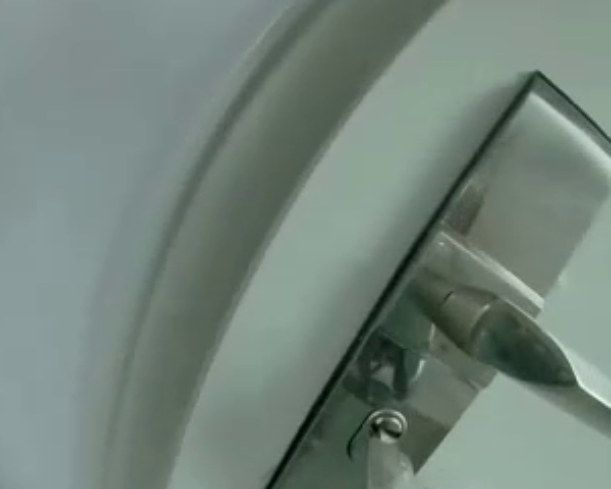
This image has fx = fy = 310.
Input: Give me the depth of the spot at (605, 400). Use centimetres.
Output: Depth: 6.6 centimetres.
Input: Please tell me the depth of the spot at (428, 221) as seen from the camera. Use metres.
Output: 0.137 metres, roughly.
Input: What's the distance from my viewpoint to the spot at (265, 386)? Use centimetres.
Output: That's 15.1 centimetres.
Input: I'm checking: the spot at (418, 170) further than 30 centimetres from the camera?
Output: no
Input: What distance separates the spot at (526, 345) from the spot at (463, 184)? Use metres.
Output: My estimate is 0.079 metres.
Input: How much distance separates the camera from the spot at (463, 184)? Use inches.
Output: It's about 5.1 inches away.
